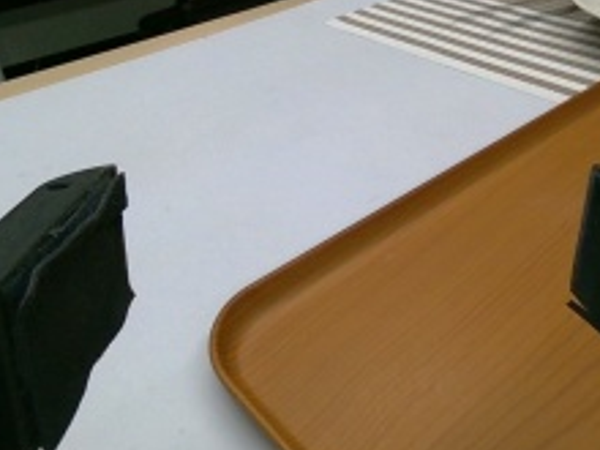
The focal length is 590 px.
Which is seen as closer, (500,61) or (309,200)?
(309,200)

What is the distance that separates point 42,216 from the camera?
84mm

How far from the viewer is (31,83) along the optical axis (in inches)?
19.33

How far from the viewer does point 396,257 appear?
0.268 meters

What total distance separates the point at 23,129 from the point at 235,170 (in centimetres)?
17.5

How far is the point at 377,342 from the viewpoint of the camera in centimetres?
23.1

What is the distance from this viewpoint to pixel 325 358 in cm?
22.7

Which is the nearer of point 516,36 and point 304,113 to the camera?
point 304,113

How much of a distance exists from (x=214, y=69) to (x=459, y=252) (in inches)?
11.25

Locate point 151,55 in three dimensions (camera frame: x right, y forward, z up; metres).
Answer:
(-0.129, 0.512, 0.148)

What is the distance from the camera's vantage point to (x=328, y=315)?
0.802 ft

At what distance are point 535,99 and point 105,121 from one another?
29.6cm

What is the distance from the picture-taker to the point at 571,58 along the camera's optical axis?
0.436 meters

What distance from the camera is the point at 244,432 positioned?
8.23 inches

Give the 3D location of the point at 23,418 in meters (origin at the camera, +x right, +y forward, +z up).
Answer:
(-0.033, 0.073, -0.023)

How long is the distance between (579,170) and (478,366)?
0.149 m

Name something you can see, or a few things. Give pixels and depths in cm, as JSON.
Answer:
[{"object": "tray", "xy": [582, 350], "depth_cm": 21.7}]
